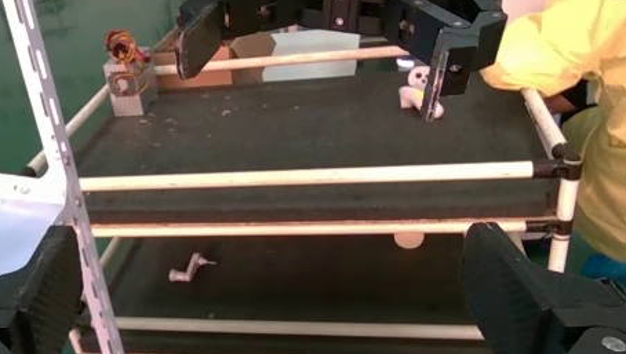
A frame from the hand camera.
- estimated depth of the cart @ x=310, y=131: 142 cm.
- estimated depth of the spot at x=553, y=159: 109 cm.
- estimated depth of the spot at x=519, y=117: 131 cm.
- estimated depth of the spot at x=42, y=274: 12 cm.
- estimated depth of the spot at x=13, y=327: 11 cm.
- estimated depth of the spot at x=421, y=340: 134 cm.
